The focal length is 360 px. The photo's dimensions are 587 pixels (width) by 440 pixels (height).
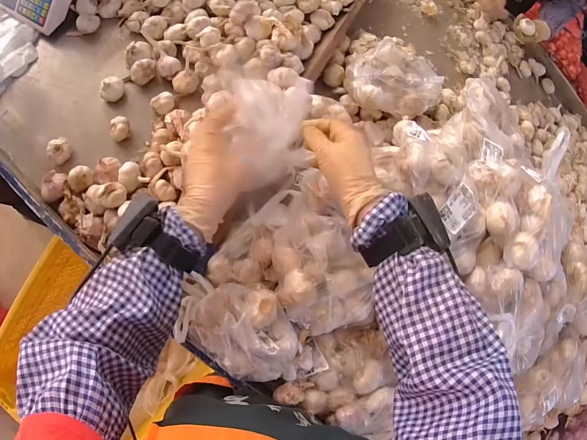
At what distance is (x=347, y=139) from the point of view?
0.38 metres

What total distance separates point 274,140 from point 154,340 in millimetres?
271

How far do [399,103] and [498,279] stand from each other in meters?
0.36

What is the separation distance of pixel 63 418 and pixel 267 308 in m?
0.28

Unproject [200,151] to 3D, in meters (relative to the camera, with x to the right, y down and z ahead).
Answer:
(-0.108, -0.081, 0.402)

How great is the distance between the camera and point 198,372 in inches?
28.78

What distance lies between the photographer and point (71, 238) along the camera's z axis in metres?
0.44

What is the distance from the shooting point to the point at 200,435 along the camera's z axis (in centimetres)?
23.2

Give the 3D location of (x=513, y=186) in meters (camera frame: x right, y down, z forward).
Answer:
(0.299, -0.047, 0.412)

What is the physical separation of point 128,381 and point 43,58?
655 millimetres

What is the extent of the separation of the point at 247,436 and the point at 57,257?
0.54 m

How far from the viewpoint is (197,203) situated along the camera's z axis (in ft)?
1.25

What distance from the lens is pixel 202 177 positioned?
393 millimetres

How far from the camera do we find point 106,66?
1.857ft

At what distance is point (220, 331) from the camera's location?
0.41 meters

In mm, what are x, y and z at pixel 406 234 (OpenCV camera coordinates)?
(113, 13, 342)

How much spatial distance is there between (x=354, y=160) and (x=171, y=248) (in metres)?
0.21

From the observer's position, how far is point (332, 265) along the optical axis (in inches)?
18.22
